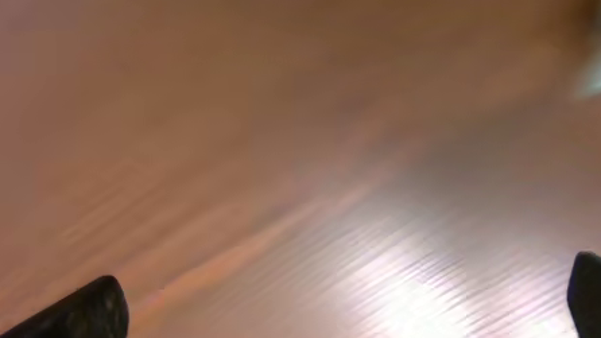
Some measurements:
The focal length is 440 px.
- Could you check which is nearer to the camera, point (68, 280) or point (162, 2)? Tell me briefly.
- Point (162, 2) is the nearer one.
- Could you check which is nearer to the camera, point (352, 42) or point (6, 299)? Tell me briefly.
- Point (352, 42) is the nearer one.
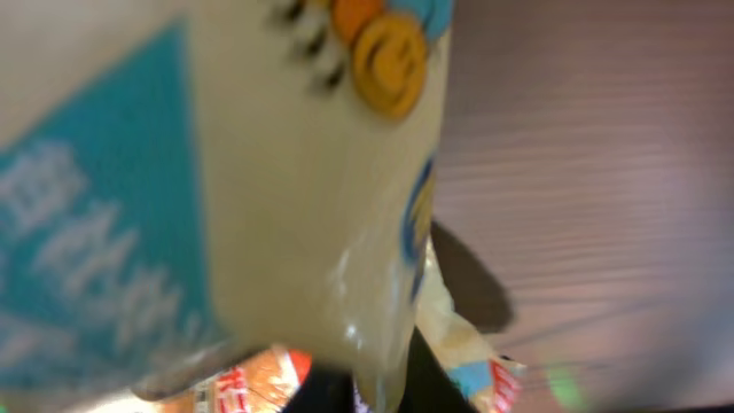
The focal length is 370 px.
- Could you check which is nearer to the camera, point (682, 275) or point (481, 65)? Tell me briefly.
- Point (481, 65) is the nearer one.
- Could you check which is nearer to the camera, point (670, 238) or point (385, 53)? Tell me briefly.
- Point (385, 53) is the nearer one.
